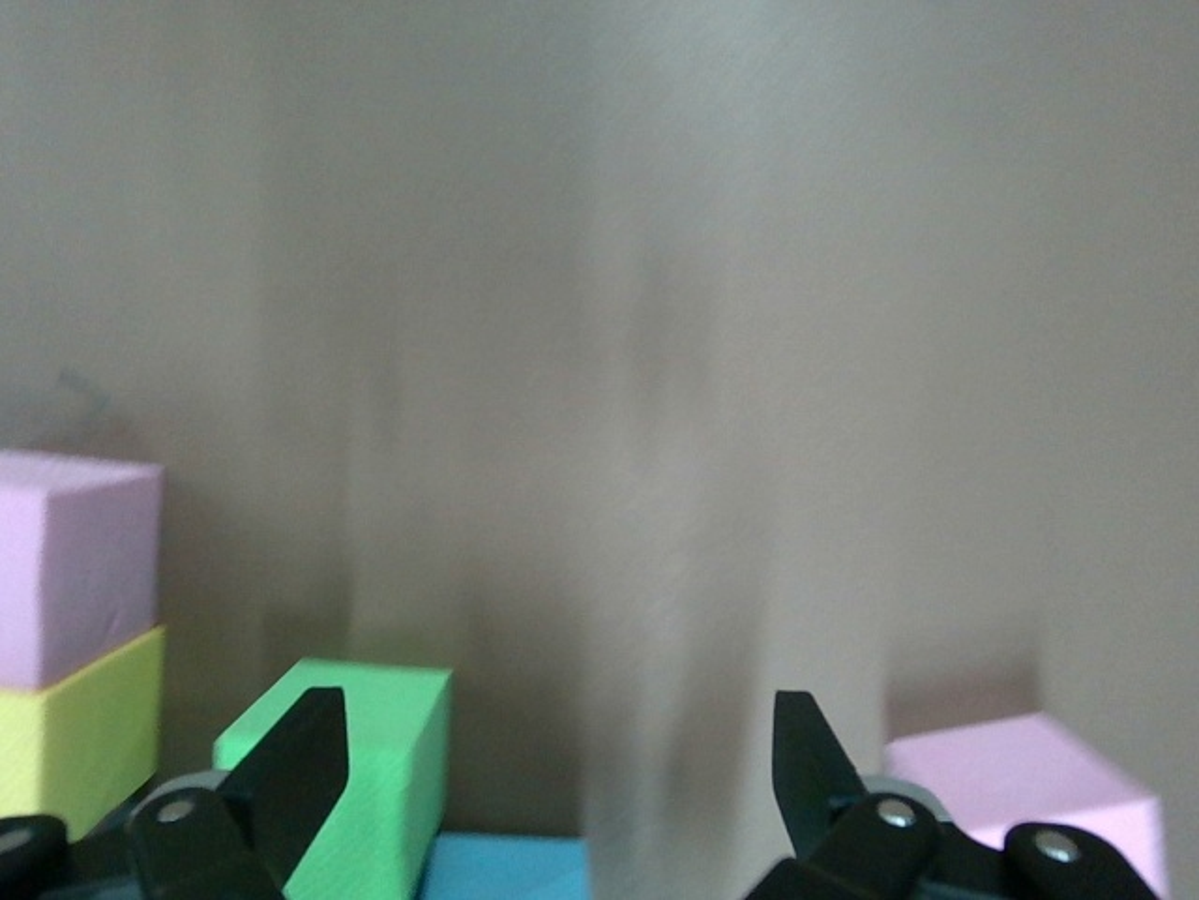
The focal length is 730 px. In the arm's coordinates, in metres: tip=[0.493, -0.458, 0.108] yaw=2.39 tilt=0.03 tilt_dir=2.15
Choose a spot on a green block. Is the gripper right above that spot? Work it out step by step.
Green block: pixel (368, 852)
Going straight down, the gripper lands at: (570, 590)
Offset right in the picture ≈ -0.064 m
Offset up in the picture ≈ -0.064 m
Picture right, in the arm's axes = (cos(yaw), sin(yaw)) = (cos(2.39), sin(2.39)) = (-0.731, 0.683)
Picture up, in the arm's axes = (-sin(yaw), cos(yaw)) = (-0.683, -0.731)
Move = offset right · picture right + offset up · picture up = -0.064 · (-0.731, 0.683) + (-0.064) · (-0.683, -0.731) = (0.090, 0.003) m
Goal = tip + move = (0.493, -0.458) + (0.090, 0.003) = (0.583, -0.455) m
Length of the move = √(0.090² + 0.003²) = 0.090 m
Lined up (within 0.02 m)? 0.090 ≥ 0.02, so no
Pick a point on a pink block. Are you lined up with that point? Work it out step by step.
Pink block: pixel (77, 516)
Going straight down, the gripper lands at: (570, 590)
Offset right in the picture ≈ -0.156 m
Offset up in the picture ≈ 0.041 m
Picture right, in the arm's axes = (cos(yaw), sin(yaw)) = (cos(2.39), sin(2.39)) = (-0.731, 0.683)
Picture up, in the arm's axes = (-sin(yaw), cos(yaw)) = (-0.683, -0.731)
Move = offset right · picture right + offset up · picture up = -0.156 · (-0.731, 0.683) + 0.041 · (-0.683, -0.731) = (0.086, -0.137) m
Goal = tip + move = (0.493, -0.458) + (0.086, -0.137) = (0.579, -0.595) m
Length of the move = √(0.086² + (-0.137)²) = 0.162 m
Lined up (within 0.02 m)? 0.162 ≥ 0.02, so no
